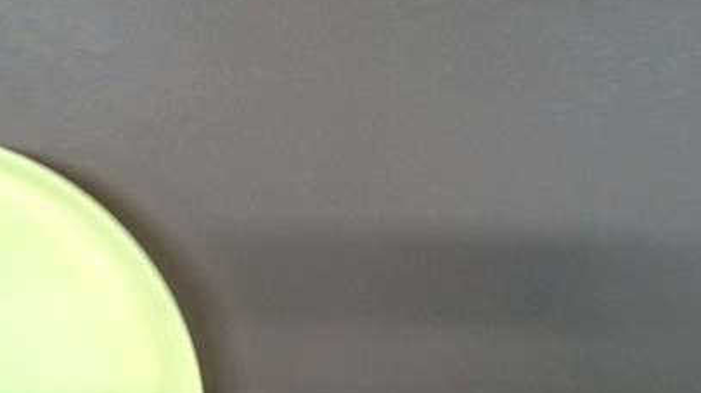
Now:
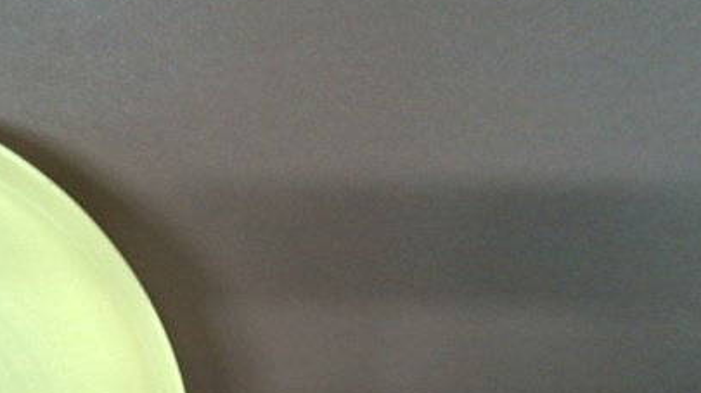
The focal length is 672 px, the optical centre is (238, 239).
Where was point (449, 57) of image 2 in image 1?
[377, 76]
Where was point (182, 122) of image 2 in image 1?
[175, 121]
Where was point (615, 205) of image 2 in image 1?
[503, 189]
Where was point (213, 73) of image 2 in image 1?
[199, 85]
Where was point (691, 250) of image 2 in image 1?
[562, 224]
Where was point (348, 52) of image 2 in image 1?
[301, 71]
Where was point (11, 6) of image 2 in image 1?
[45, 31]
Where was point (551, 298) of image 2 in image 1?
[457, 261]
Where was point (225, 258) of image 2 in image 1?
[206, 227]
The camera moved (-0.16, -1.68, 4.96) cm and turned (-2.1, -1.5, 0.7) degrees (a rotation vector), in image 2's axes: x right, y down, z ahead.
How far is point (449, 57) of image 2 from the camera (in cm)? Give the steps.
Same point in image 1: (377, 76)
Lens distortion: small
With the camera's turn undone = (377, 76) rotated by (2.1, 1.5, -0.7) degrees = (395, 47)
Shift in x = 395 − 449 = -54 px
Pixels from centre = 395 − 238 = 157 px
Depth = (focal length × move right − pixels from centre × move ahead) / shift = (672 × (-0.16) − 157 × 4.96) / (-54) = (-107.52 − 778.72) / (-54) = -886.24 / (-54) = 16.4 cm
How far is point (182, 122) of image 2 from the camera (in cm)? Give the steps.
Same point in image 1: (175, 121)
Lens distortion: small
With the camera's turn undone = (175, 121) rotated by (2.1, 1.5, -0.7) degrees = (191, 96)
Shift in y = 96 − 122 = -26 px
Pixels from centre = 96 − 239 = -143 px
Depth = (focal length × move down − pixels from centre × move ahead) / shift = (672 × (-1.68) − (-143) × 4.96) / (-26) = (-1128.96 − (-709.28)) / (-26) = -419.68 / (-26) = 16.1 cm
